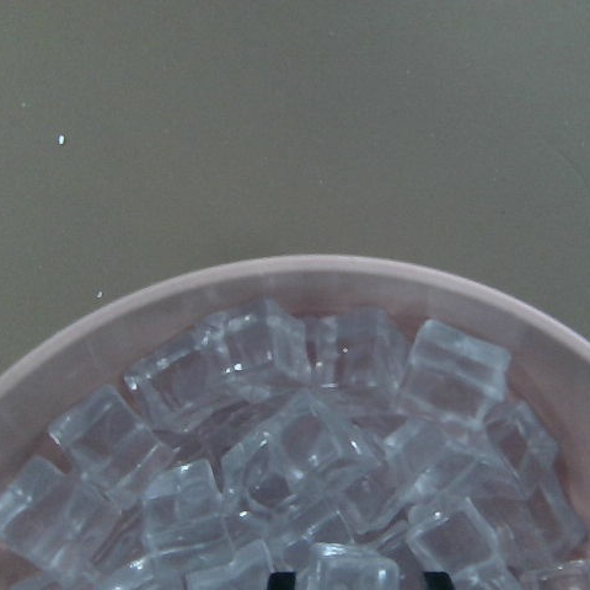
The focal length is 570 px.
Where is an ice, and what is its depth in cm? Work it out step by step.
Position in the image: (112, 448)
Edges: (74, 406), (145, 484)
Apparent span = sqrt((145 - 74)^2 + (484 - 406)^2) = 105 px
True span: about 3.0 cm
Distance = focal length * true span / apparent span = 570 * 3.0 / 105 = 16.3 cm
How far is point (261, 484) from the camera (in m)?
0.166
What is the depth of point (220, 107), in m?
0.221
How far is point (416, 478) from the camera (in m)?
0.160
